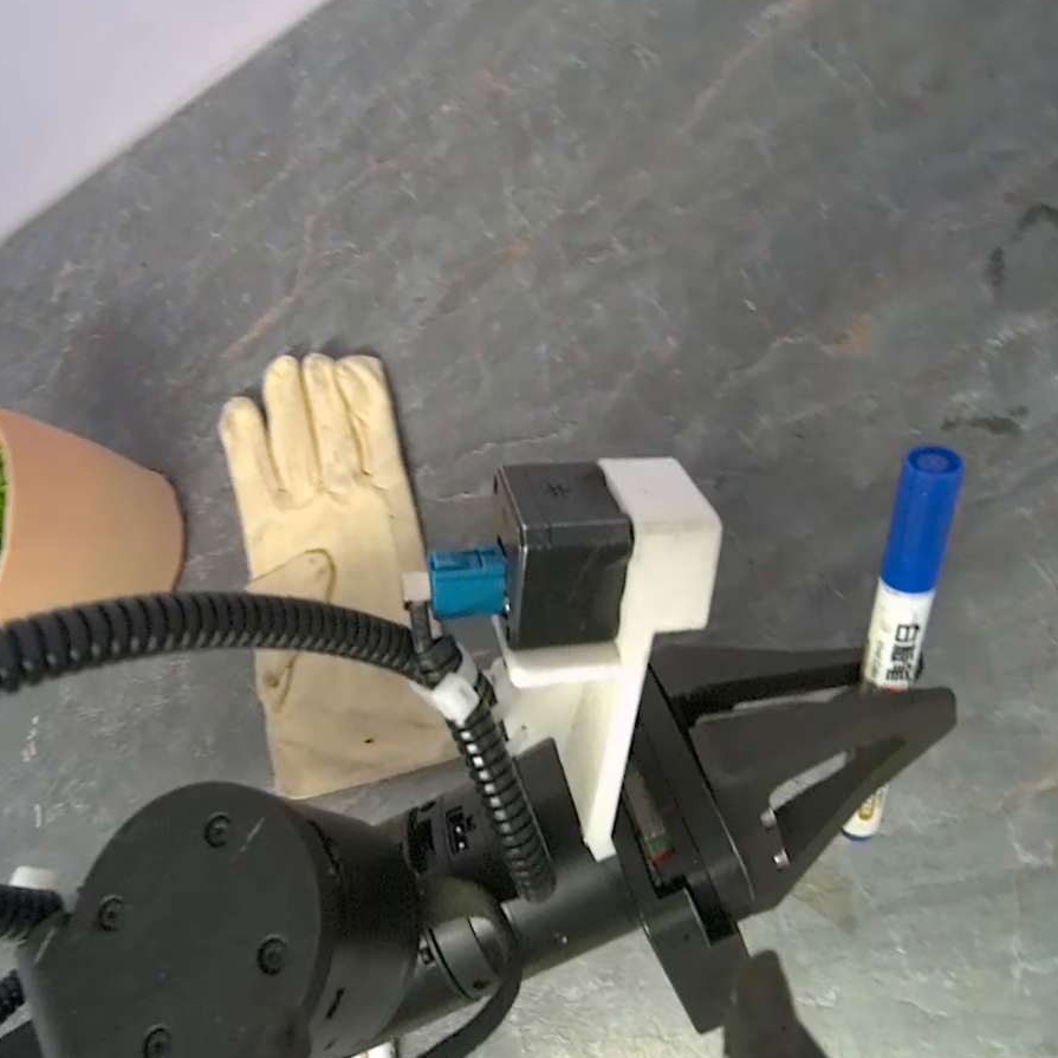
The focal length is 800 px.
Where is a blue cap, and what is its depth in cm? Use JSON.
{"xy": [933, 467], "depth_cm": 18.5}
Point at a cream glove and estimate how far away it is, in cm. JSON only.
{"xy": [326, 507], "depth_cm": 46.6}
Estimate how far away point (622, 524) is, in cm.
16.3
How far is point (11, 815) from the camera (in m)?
0.635
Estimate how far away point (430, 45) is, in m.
0.462
